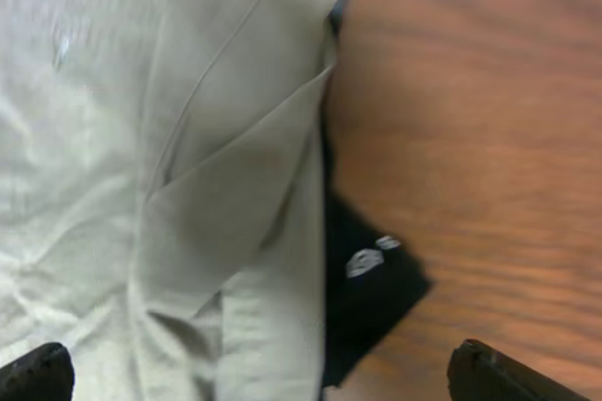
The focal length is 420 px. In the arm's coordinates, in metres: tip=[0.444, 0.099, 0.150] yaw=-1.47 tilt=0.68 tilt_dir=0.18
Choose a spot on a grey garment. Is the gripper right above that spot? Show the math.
Grey garment: pixel (96, 222)
Spot straight below the gripper: (277, 334)
Offset right in the picture ≈ -0.096 m
Offset up in the picture ≈ 0.056 m
Picture right, in the arm's axes = (cos(yaw), sin(yaw)) = (cos(-1.47), sin(-1.47)) = (0.101, -0.995)
Picture up, in the arm's axes = (-sin(yaw), cos(yaw)) = (0.995, 0.101)
Move = offset right × picture right + offset up × picture up = -0.096 × (0.101, -0.995) + 0.056 × (0.995, 0.101) = (0.046, 0.101) m
Target = tip + move = (0.444, 0.099) + (0.046, 0.101) = (0.490, 0.200) m
Distance to move = √(0.046² + 0.101²) = 0.111 m
Lined up (within 0.02 m)? 0.111 ≥ 0.02, so no
